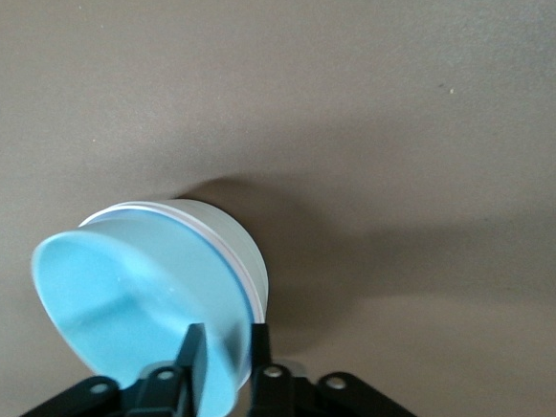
what is distance of the light blue bowl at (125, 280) to the camera
[a] 14 inches
[b] 5 inches
[c] 8 inches
=> c
